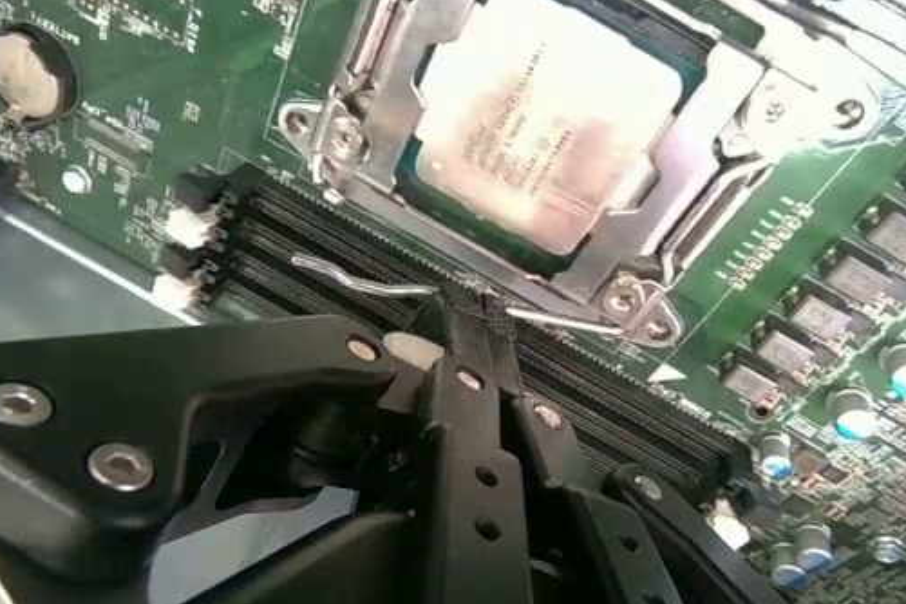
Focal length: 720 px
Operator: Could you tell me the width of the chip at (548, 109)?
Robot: Approx. 4.8 centimeters
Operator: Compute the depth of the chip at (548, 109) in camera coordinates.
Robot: Approx. 13.5 centimeters
